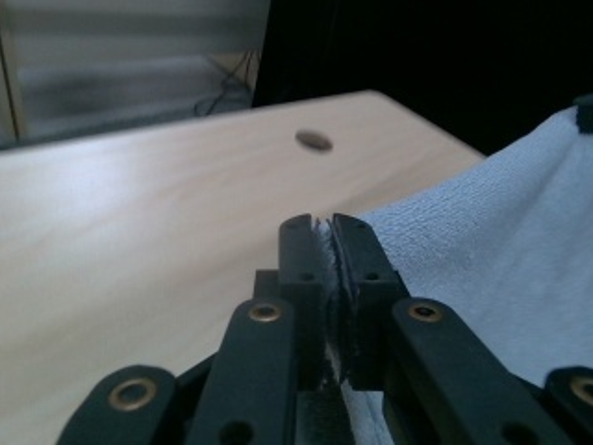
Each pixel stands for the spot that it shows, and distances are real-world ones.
Going straight from the point at column 378, row 262 to the point at column 117, row 52 covers 161.2 cm.
From where the picture was taken, the point at column 197, row 91 is about 193.6 cm away.
Looking at the point at column 62, row 262 and the point at column 128, row 217, the camera sits closer to the point at column 62, row 262.
The point at column 121, row 236 is at a depth of 30.5 cm.
In this image, the depth of the point at column 378, row 262 is roughly 8.8 cm.
